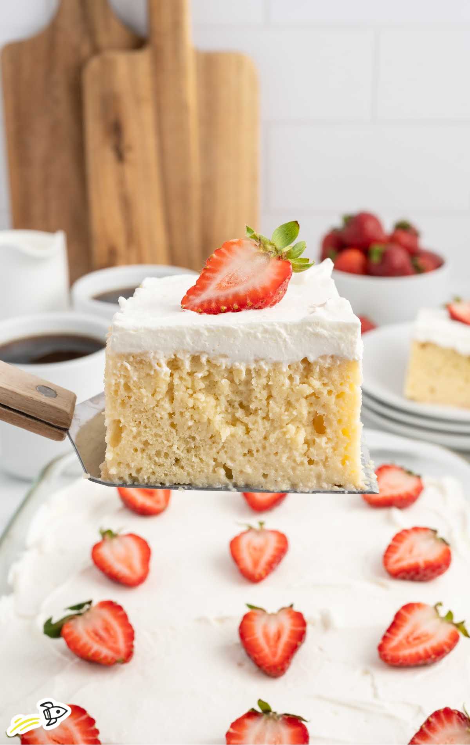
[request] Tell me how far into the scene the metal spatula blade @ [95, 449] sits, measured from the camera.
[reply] Approx. 0.404 meters
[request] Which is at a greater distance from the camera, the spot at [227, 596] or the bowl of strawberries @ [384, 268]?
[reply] The bowl of strawberries @ [384, 268]
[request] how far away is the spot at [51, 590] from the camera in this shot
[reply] Approx. 0.472 meters
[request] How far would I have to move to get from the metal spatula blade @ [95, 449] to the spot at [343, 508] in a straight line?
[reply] Approx. 0.152 meters
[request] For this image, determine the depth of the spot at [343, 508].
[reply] Approx. 0.520 meters
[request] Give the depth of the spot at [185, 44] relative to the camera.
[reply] Approx. 0.684 meters
